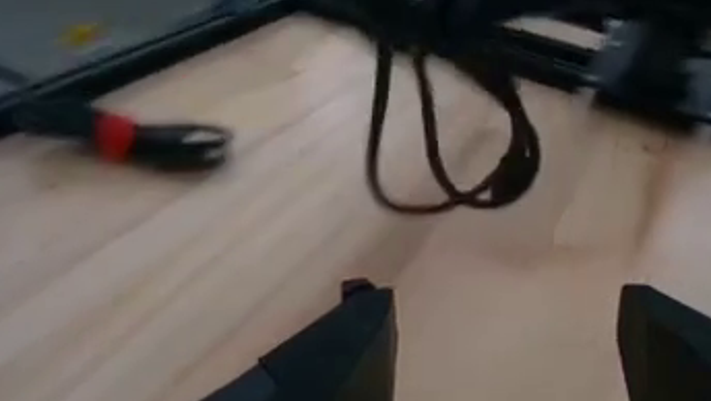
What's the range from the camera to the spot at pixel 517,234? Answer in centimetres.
41.7 centimetres.

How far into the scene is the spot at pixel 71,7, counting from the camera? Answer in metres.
Close to 3.013 metres.

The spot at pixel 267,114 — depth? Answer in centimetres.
Close to 52.5 centimetres.

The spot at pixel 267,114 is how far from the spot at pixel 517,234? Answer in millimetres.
Roughly 218 millimetres in a straight line.

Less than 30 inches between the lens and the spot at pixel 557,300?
yes

